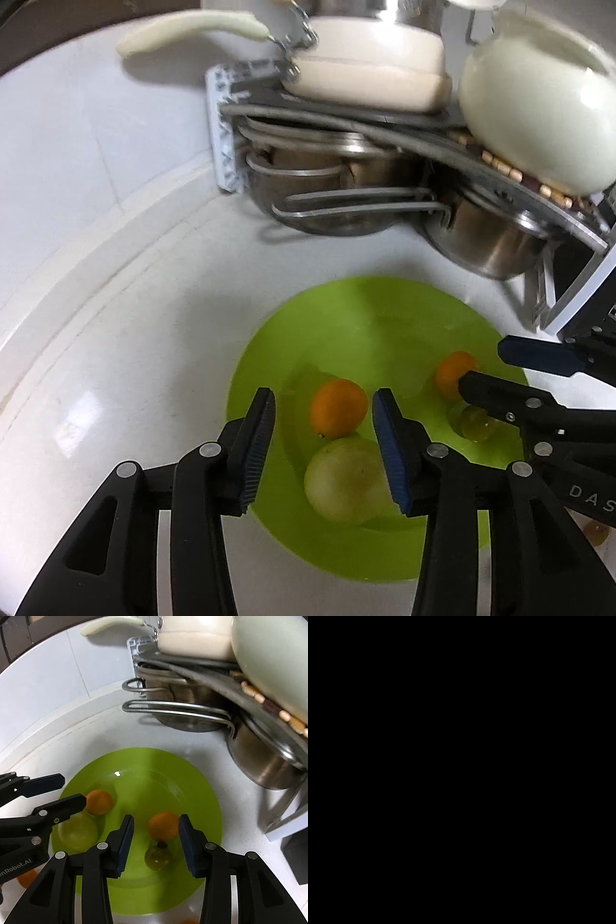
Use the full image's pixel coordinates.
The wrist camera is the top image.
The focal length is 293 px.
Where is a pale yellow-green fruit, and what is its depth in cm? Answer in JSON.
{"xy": [343, 478], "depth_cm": 12.2}
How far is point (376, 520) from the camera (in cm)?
14.2
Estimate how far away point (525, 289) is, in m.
0.276
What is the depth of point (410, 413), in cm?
18.6
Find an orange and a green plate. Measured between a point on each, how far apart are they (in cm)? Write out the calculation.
Orange: pixel (339, 414), depth: about 15.6 cm
Green plate: pixel (365, 312), depth: about 22.5 cm
Difference across the image: about 6.3 cm
Depth difference = 22.5 - 15.6 = 6.9 cm
Straight-line distance = sqrt(difference across the image^2 + depth difference^2) = sqrt(6.3^2 + 6.9^2) = 9.3 cm
